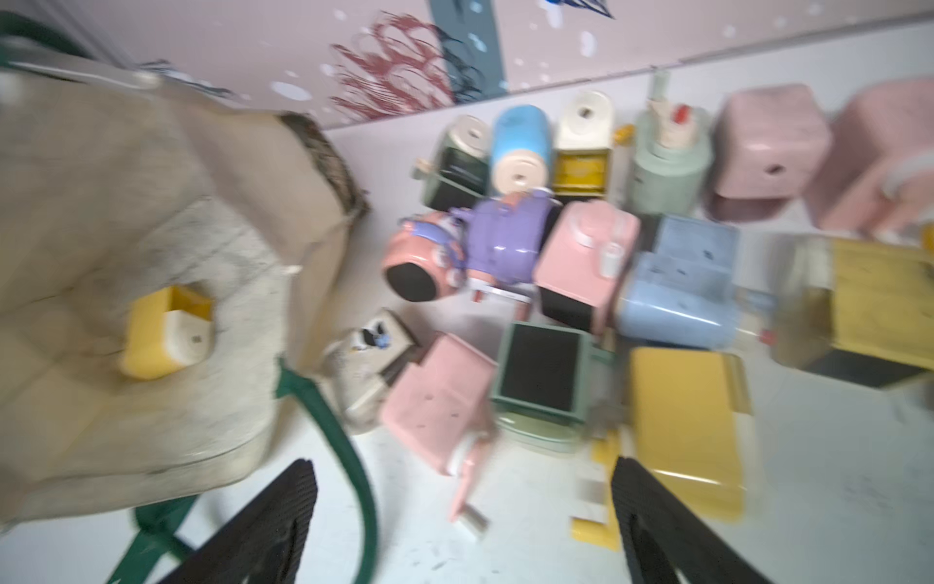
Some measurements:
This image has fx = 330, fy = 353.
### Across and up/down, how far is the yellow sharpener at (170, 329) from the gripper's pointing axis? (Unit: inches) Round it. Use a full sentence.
To line the gripper up with the yellow sharpener at (170, 329) in its own frame, it should move 12 in to the left and 4 in down.

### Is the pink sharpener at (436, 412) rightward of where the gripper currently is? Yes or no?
No.

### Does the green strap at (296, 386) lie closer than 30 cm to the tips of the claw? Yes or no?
Yes.

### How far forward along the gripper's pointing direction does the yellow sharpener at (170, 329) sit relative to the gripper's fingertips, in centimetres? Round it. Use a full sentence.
Depth-wise, along the approach, the yellow sharpener at (170, 329) lies in front of the fingers by 22 cm.

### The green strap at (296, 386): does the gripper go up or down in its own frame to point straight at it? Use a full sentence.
To aim directly at the green strap at (296, 386), the end effector must shift, in its own frame, down.

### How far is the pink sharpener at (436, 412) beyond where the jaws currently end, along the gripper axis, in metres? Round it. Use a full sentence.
The approach depth from the fingertips to the pink sharpener at (436, 412) is about 0.10 m.

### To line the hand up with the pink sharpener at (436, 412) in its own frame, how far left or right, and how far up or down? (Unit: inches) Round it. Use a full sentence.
The in-plane displacement from the gripper axis to the pink sharpener at (436, 412) amounts to 1 in to the left and 3 in down.

